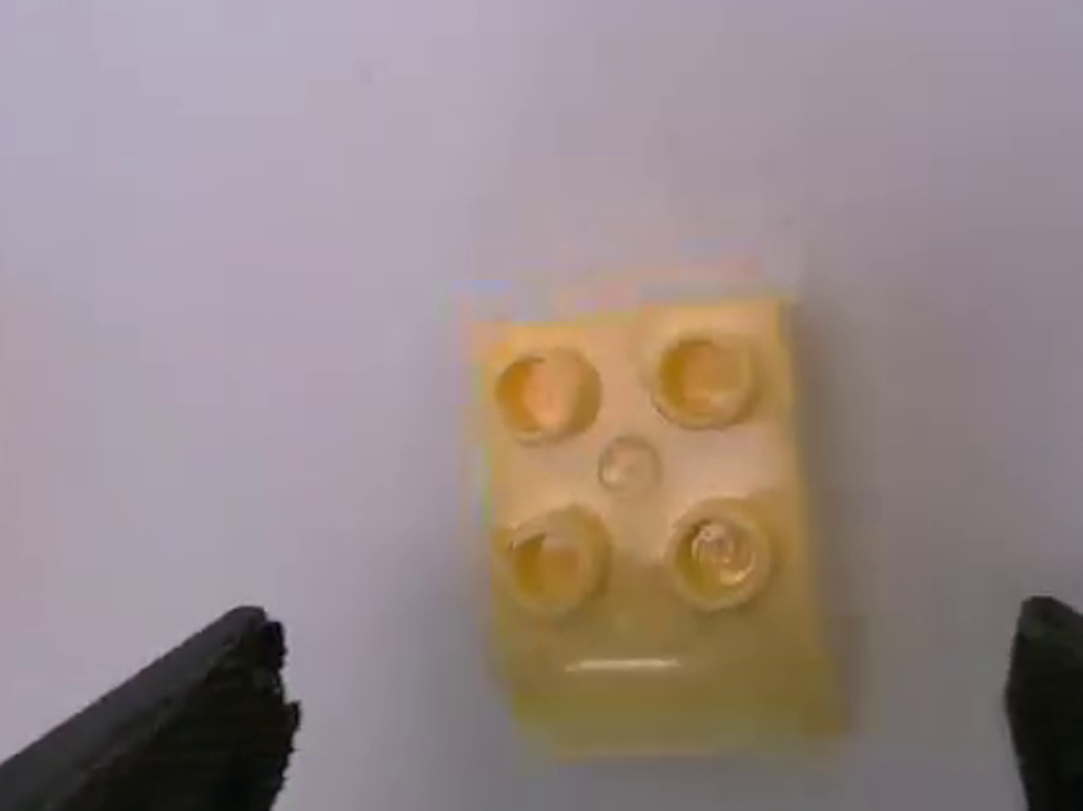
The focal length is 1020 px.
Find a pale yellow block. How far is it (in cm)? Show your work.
Pixel: (643, 527)
Edges: (626, 309), (676, 749)
Apparent span = √((676 - 626)² + (749 - 309)²) = 443 px
Real span ≈ 4.3 cm
Depth = focal length · real span / apparent span = 1020 · 4.3 / 443 = 9.9 cm
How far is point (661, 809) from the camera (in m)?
0.114
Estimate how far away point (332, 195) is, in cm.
13.0
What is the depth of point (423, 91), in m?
0.128
